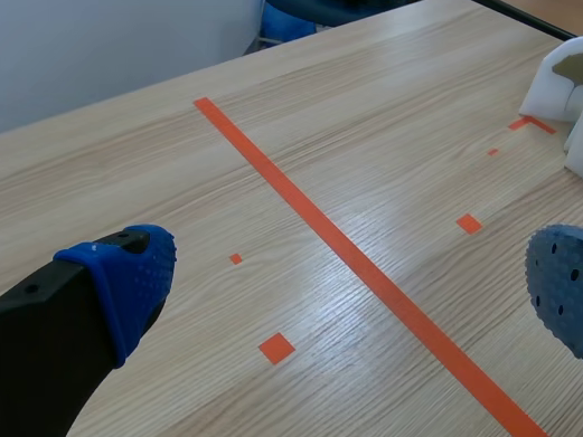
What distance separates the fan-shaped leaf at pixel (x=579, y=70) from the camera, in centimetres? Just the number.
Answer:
46.9
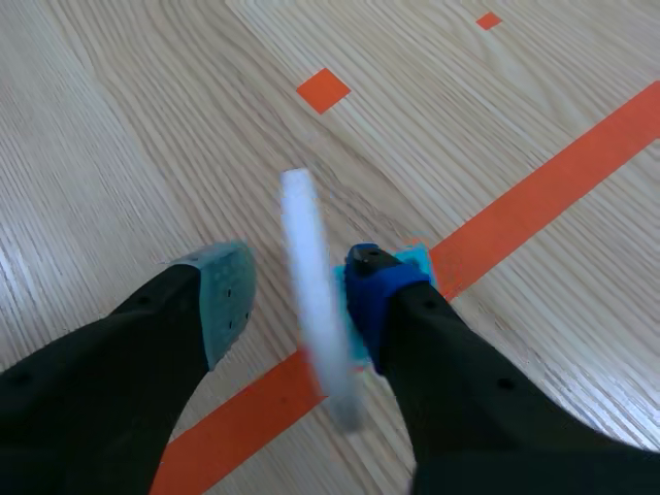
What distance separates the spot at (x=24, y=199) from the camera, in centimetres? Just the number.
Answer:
18.4
